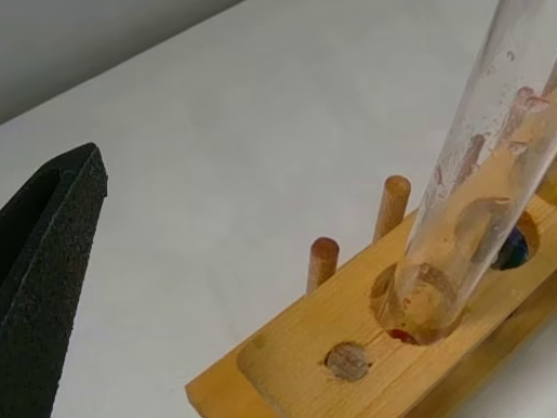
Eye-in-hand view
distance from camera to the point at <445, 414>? The range from the camera to the point at <445, 414> is 22.8 centimetres.
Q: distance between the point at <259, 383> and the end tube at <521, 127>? The distance from the point at <259, 383> to the end tube at <521, 127> is 8.4 centimetres.
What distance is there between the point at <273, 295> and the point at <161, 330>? In the real scene, the point at <273, 295> and the point at <161, 330> are separated by 4.3 centimetres, point to point.
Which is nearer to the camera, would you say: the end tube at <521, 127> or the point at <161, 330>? From the camera's viewpoint, the closer of the end tube at <521, 127> and the point at <161, 330> is the end tube at <521, 127>.
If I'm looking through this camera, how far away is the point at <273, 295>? The distance from the camera to the point at <273, 295> comes out to 26.9 centimetres.
